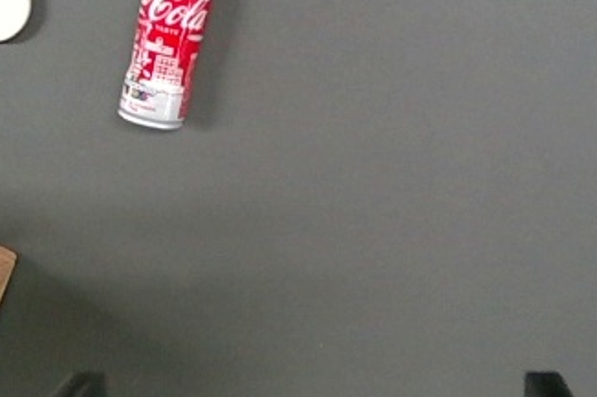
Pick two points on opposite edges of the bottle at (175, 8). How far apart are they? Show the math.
Physical span ≈ 5.0 cm
Edges: (142, 1), (206, 15)
Apparent span = √((206 − 142)² + (15 − 1)²) = 66 px
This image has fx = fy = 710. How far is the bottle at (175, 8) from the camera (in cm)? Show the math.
Depth = focal length × physical span ÷ apparent span = 710 × 5.0 ÷ 66 = 53.8 cm
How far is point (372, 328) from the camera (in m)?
0.645
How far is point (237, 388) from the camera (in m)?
0.661
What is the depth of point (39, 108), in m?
0.611
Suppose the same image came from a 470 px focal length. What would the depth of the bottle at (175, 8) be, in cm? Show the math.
Depth = focal length × physical span ÷ apparent span = 470 × 5.0 ÷ 66 = 35.6 cm
